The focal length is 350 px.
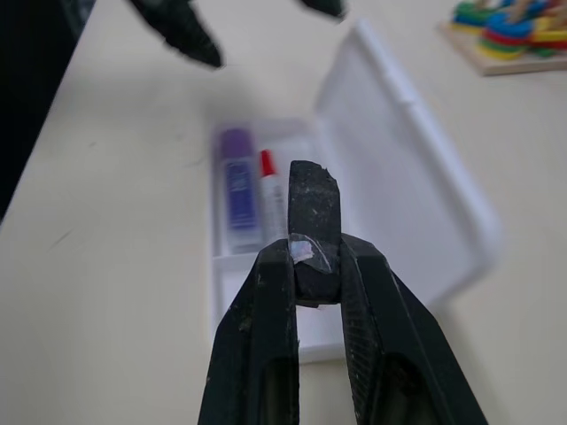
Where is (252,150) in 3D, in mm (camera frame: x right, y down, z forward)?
(-20, -51, 290)

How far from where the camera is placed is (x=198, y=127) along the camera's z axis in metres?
0.317

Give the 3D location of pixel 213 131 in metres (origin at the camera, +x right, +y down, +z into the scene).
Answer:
(-0.058, -0.072, 0.314)

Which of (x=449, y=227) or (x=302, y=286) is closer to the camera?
(x=302, y=286)

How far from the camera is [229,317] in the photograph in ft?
0.225

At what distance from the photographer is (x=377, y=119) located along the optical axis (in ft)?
0.669

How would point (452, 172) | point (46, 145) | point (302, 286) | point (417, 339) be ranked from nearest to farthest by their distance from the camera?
1. point (417, 339)
2. point (302, 286)
3. point (452, 172)
4. point (46, 145)

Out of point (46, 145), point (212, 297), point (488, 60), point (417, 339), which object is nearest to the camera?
point (417, 339)

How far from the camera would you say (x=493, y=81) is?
1.338 ft

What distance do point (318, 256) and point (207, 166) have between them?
0.216 metres

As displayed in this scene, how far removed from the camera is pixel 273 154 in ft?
0.982

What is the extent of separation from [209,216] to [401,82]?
6.04 inches

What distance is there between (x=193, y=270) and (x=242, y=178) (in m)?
0.077

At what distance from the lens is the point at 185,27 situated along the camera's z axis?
9.20 inches

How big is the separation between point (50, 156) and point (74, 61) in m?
0.157

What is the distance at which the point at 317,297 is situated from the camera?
0.272 feet

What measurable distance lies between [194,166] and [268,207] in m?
0.077

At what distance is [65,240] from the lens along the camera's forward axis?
237 millimetres

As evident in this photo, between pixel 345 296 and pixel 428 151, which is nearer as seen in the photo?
pixel 345 296

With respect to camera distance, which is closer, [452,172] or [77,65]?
[452,172]

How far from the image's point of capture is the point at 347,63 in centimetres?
25.1

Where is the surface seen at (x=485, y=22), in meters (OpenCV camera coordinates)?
(0.264, -0.237, 0.431)

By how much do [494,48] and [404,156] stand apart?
34.3cm
